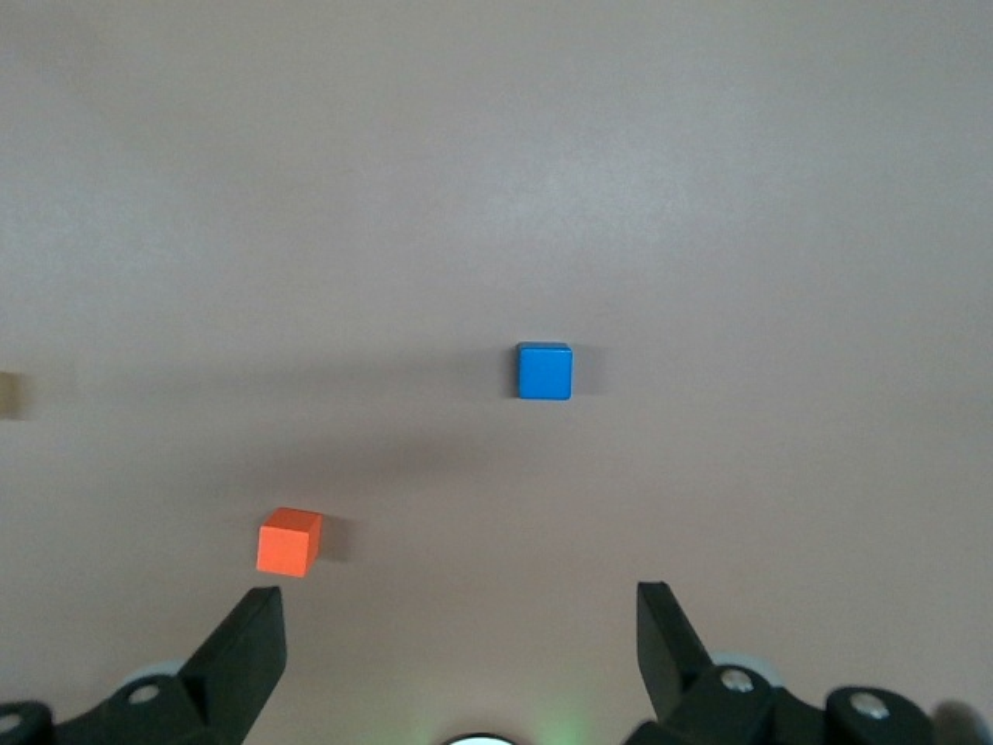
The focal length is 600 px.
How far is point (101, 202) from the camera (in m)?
0.59
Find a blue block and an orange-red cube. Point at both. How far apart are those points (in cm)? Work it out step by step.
Blue block: at (543, 363), depth: about 56.9 cm
Orange-red cube: at (290, 531), depth: about 60.2 cm
Gap in the image plane: about 30.2 cm
Depth gap = 60.2 - 56.9 = 3.3 cm
Distance = sqrt(gap in the image plane^2 + depth gap^2) = sqrt(30.2^2 + 3.3^2) = 30.4 cm
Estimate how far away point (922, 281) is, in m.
0.60
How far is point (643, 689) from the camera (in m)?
0.69
